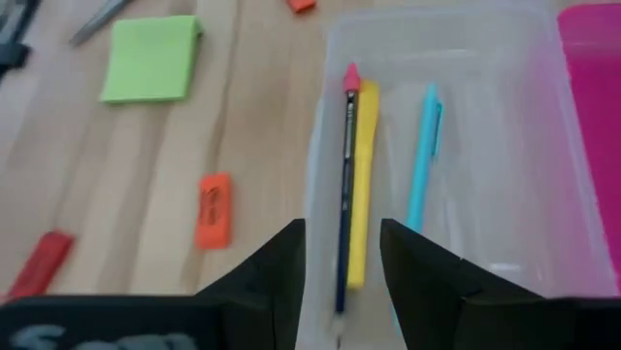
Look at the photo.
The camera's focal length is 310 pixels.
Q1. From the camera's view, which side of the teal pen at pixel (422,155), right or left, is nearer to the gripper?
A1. left

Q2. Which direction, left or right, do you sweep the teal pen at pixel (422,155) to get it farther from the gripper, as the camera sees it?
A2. right

